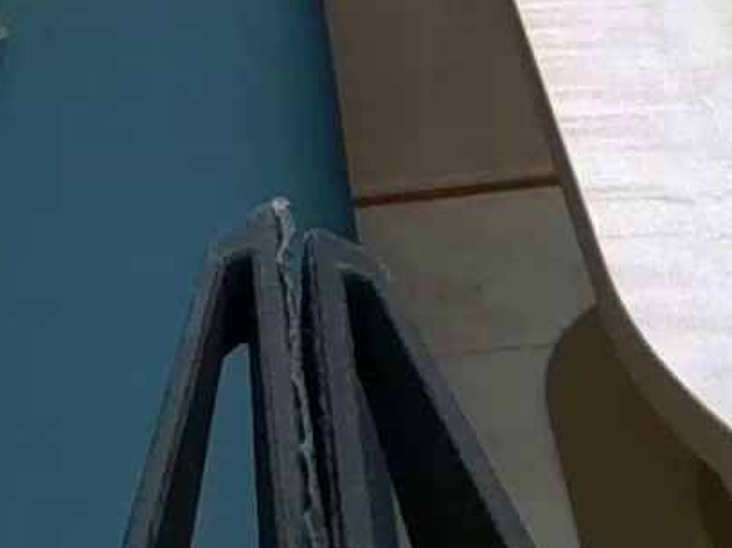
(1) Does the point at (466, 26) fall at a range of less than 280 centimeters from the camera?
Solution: yes
